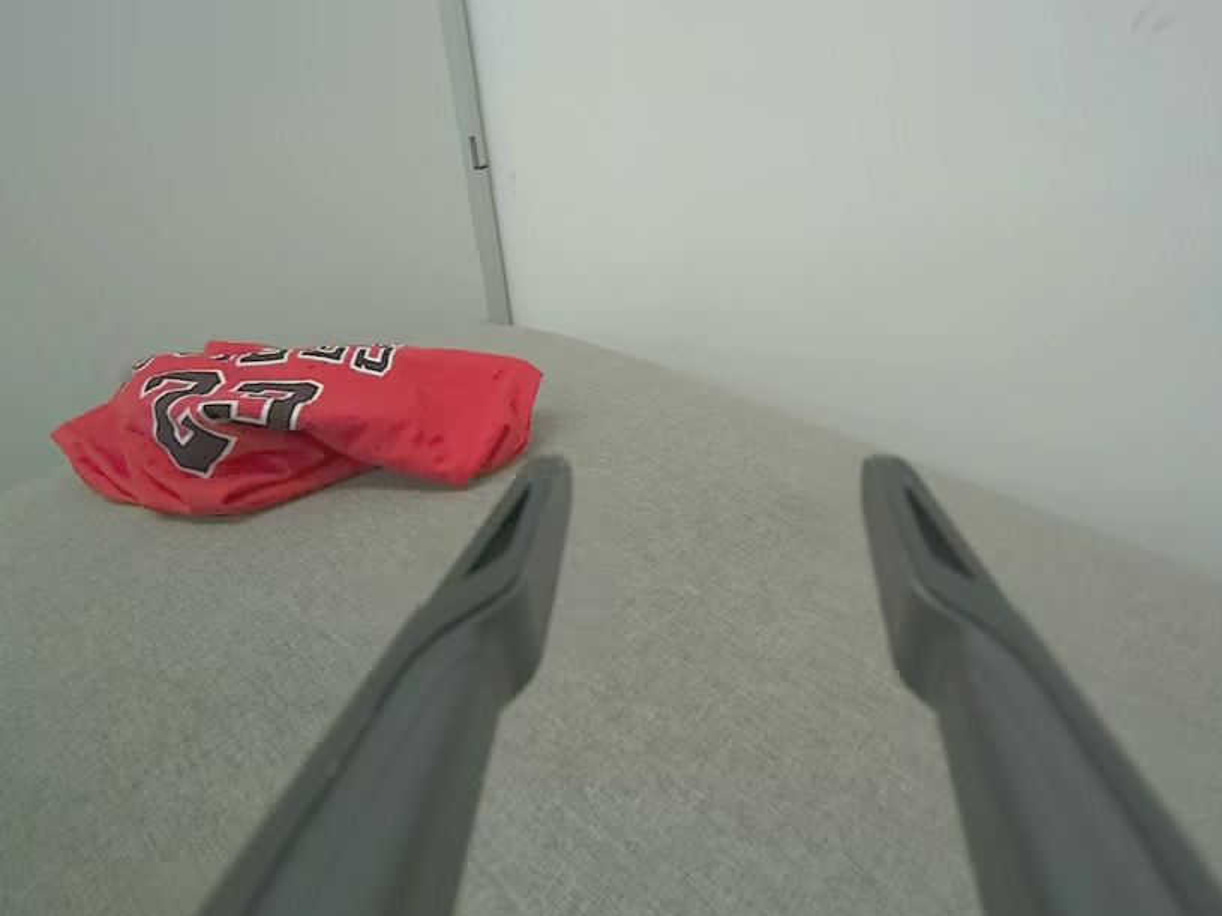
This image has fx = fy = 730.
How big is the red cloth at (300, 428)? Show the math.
Actual size ≈ 28.4 cm
Opposite edges: (59, 428), (530, 428)
Apparent size = 530 - 59 = 471 px
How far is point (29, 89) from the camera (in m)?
0.521
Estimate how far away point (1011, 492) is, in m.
0.588
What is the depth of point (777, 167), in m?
0.622
